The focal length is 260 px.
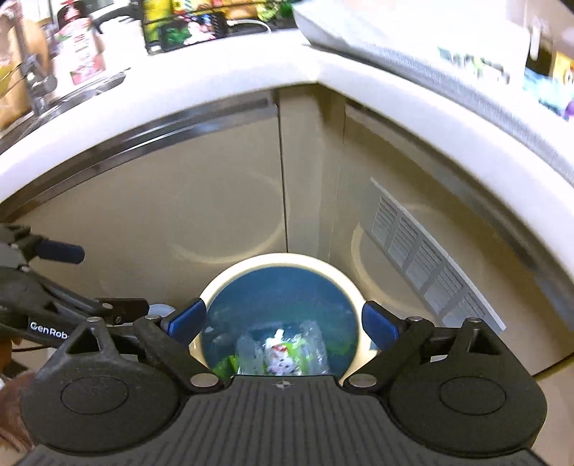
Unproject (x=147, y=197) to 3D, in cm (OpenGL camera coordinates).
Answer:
(-15.7, 4.9, -28.2)

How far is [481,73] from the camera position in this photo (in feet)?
0.673

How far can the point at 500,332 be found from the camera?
172mm

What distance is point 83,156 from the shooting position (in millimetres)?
203

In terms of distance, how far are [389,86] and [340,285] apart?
11.87 inches

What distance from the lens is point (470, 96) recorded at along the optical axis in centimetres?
13.7

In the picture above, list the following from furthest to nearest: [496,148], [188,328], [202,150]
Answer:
[202,150] → [496,148] → [188,328]

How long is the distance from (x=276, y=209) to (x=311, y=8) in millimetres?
301

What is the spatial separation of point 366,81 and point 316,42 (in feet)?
0.421

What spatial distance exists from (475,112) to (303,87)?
20.7cm

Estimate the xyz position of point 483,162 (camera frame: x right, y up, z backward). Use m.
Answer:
(0.130, 0.051, -0.137)

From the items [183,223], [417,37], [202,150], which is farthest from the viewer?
[183,223]

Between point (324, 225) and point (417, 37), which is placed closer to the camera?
point (417, 37)

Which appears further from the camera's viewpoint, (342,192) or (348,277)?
(348,277)

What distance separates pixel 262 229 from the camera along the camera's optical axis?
430mm

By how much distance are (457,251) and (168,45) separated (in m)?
0.640

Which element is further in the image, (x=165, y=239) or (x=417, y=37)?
(x=165, y=239)

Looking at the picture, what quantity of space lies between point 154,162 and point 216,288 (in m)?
0.219

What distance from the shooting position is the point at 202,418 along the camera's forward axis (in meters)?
0.041

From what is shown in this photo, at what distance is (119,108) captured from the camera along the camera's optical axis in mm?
194

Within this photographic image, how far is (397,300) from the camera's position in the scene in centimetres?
33.5

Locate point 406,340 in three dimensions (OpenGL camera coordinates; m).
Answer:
(0.037, -0.030, -0.072)

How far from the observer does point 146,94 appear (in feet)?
0.662
